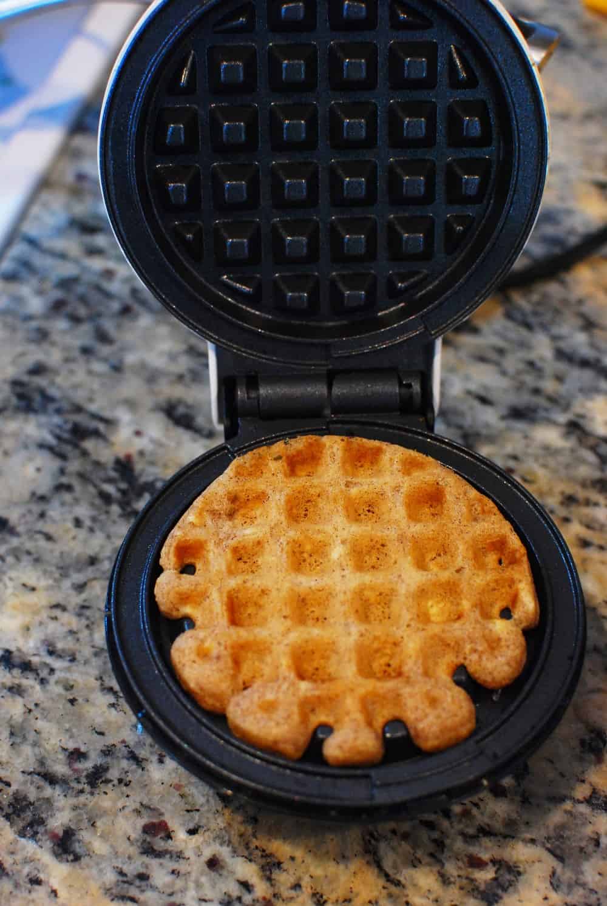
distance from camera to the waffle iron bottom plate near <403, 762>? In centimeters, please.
34.0
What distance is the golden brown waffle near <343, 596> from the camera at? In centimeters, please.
36.9
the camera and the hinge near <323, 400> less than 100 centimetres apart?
yes
